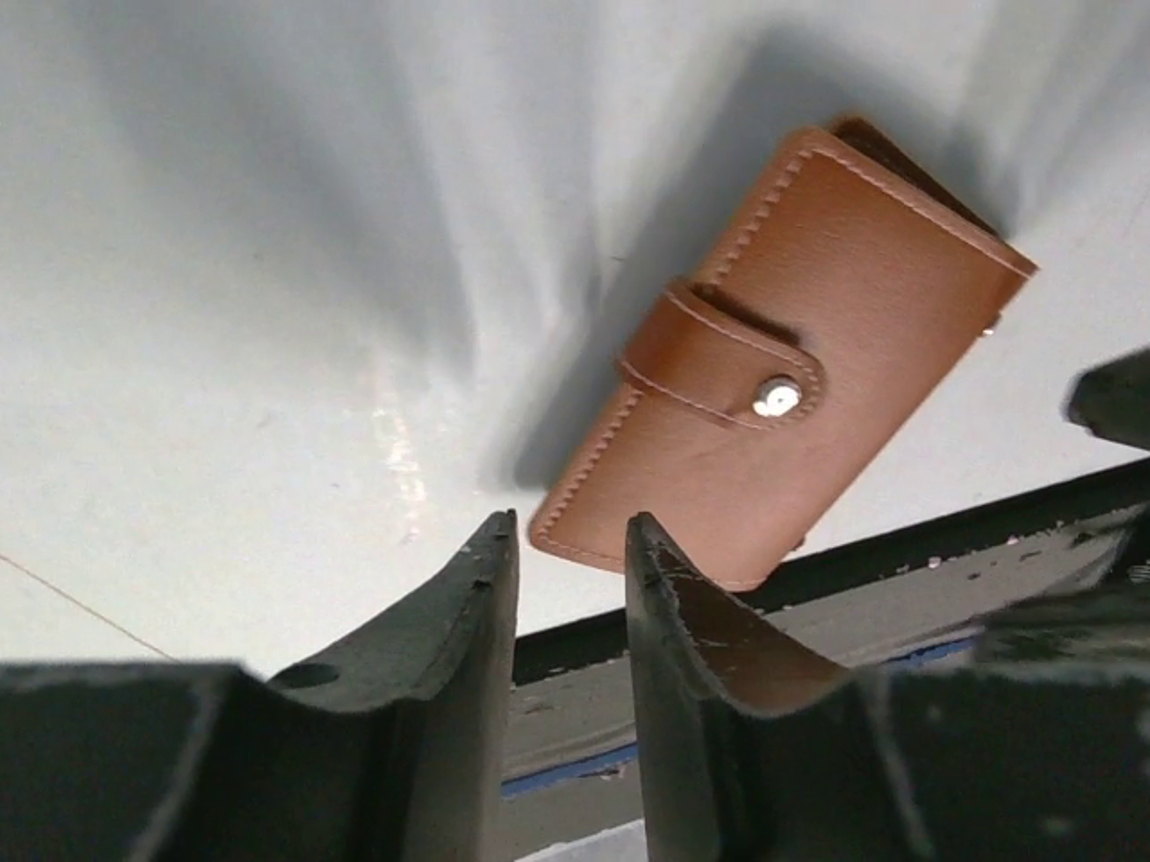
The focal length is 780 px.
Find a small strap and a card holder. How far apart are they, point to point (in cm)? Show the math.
Small strap: pixel (703, 360), depth ≈ 14.7 cm
Card holder: pixel (793, 349), depth ≈ 15.3 cm
Gap in the image plane ≈ 1.9 cm
Depth gap = 15.3 - 14.7 = 0.6 cm
Distance = √(gap in the image plane² + depth gap²) = √(1.9² + 0.6²) = 2.0 cm
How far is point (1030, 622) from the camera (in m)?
0.110
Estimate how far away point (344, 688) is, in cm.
6.9
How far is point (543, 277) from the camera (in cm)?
14.5
